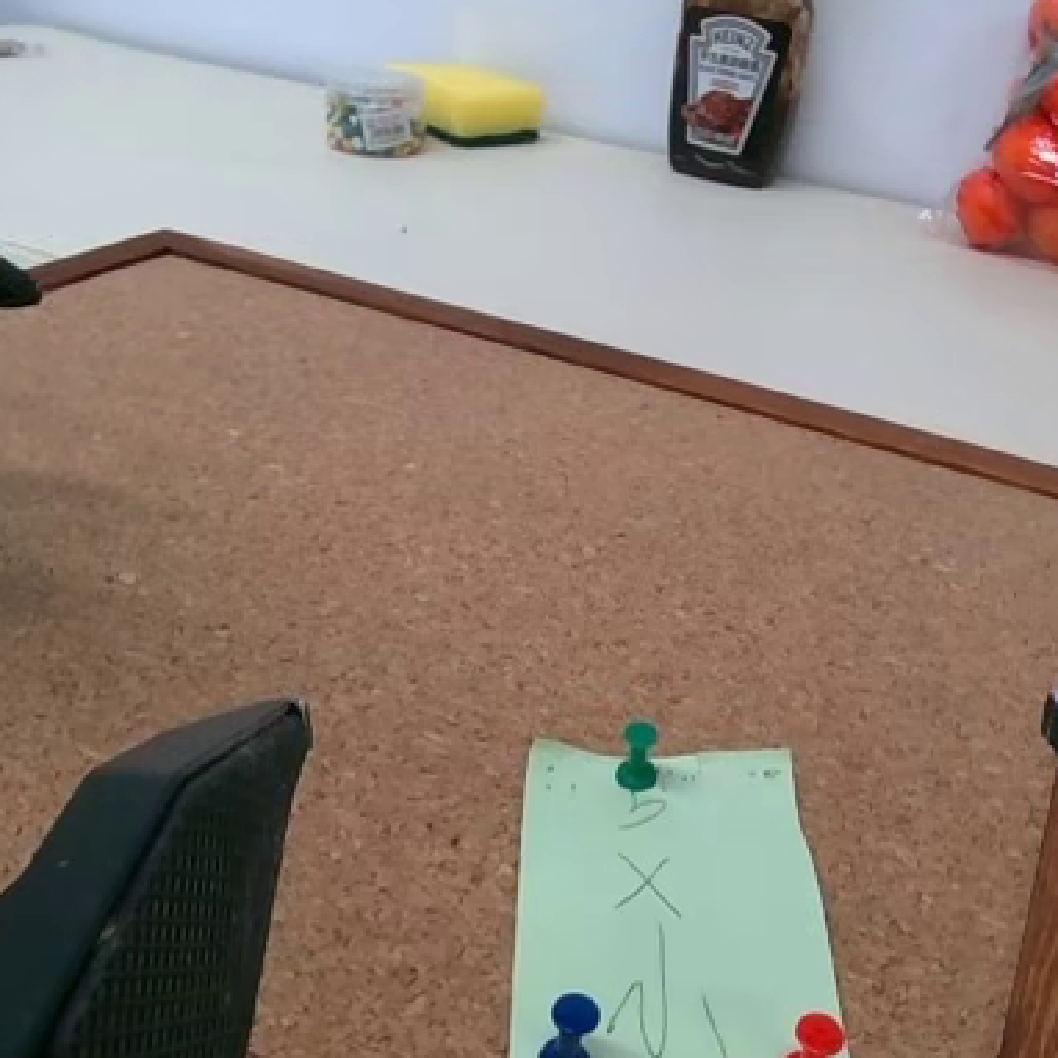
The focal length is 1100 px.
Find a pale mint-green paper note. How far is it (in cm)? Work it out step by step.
Location: (668, 904)
Endpoints: (519, 930), (826, 943)
Span in the image = sqrt((826 - 519)**2 + (943 - 930)**2) = 307 px
Physical span ~ 5.0 cm
Depth = focal length * physical span / span in the image = 1100 * 5.0 / 307 = 17.9 cm
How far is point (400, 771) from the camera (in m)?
0.206
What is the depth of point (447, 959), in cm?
17.2
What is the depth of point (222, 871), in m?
0.080
